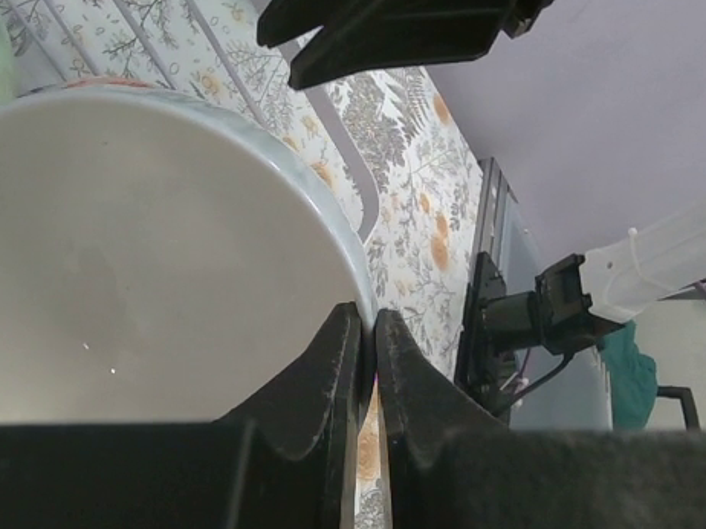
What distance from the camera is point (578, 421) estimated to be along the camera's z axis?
91.4cm

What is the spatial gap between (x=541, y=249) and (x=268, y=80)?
641mm

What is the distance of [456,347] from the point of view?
2.010 feet

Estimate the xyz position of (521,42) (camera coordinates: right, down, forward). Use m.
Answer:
(0.209, -0.275, 0.724)

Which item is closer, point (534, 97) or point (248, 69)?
point (248, 69)

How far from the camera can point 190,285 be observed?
7.01 inches

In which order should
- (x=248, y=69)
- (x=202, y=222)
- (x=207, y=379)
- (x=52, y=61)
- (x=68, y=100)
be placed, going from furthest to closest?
(x=248, y=69)
(x=52, y=61)
(x=207, y=379)
(x=202, y=222)
(x=68, y=100)

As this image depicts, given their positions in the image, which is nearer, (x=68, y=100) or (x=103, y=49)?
(x=68, y=100)

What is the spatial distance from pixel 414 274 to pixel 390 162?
0.372 feet

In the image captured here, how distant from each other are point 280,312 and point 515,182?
0.772 metres

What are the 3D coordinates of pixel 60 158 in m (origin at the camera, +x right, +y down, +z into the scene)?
(-0.071, -0.026, 0.147)

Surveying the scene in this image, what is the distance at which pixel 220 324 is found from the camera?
18.4 cm

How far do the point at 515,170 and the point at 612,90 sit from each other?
17.5cm

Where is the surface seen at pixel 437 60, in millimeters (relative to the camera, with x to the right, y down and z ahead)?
(33, -78, 226)

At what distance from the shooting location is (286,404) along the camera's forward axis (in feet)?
0.279

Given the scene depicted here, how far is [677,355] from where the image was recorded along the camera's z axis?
2846mm

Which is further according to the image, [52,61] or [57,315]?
[52,61]

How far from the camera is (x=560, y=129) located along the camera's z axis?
80.5 centimetres

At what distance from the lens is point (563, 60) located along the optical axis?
73.3 cm

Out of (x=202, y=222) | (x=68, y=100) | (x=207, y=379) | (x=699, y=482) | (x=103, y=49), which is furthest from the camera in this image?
(x=103, y=49)

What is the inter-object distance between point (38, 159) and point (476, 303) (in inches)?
22.37

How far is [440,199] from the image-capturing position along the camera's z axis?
67.7cm

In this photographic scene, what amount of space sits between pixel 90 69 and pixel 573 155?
68.2 centimetres
